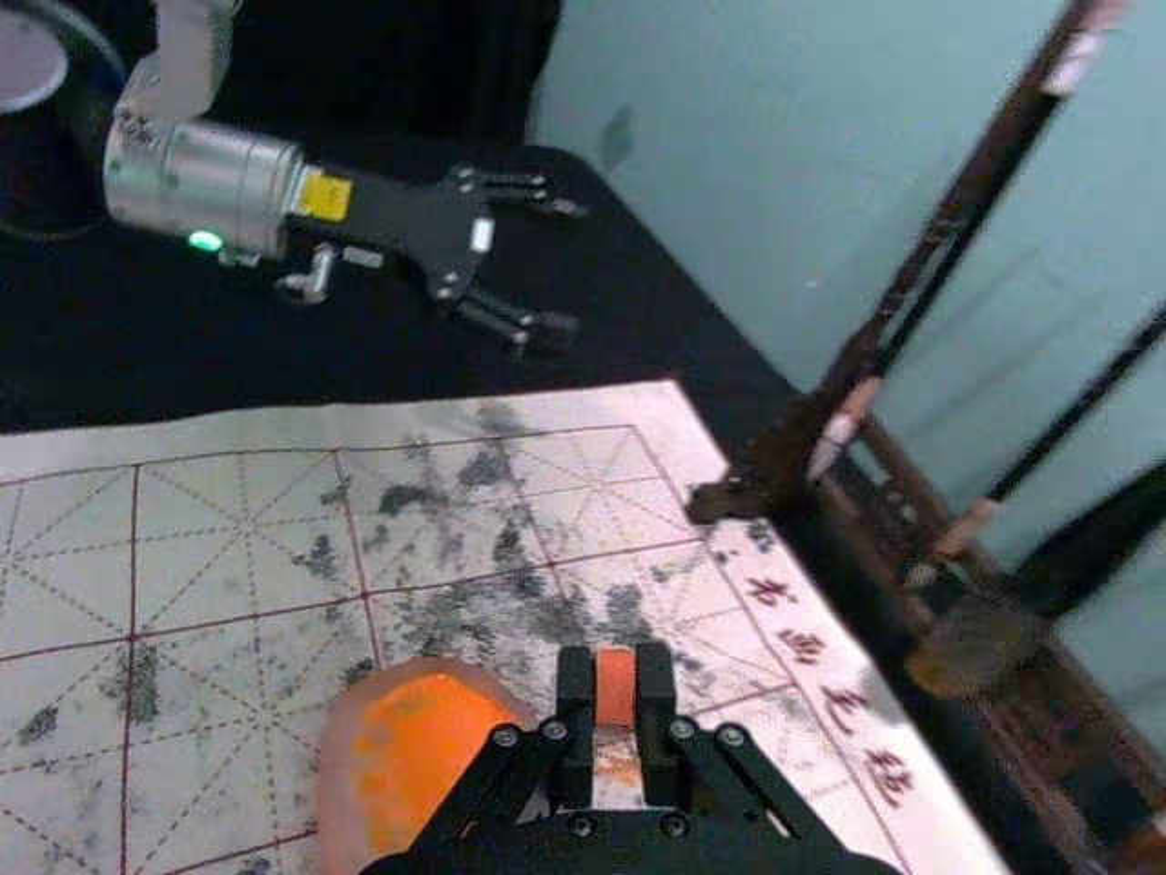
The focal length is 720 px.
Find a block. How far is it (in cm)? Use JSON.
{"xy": [618, 689], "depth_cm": 15.3}
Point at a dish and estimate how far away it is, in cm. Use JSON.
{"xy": [341, 782], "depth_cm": 27.4}
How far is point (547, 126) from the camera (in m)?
0.91
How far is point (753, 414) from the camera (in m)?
0.53
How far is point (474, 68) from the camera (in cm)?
87.8
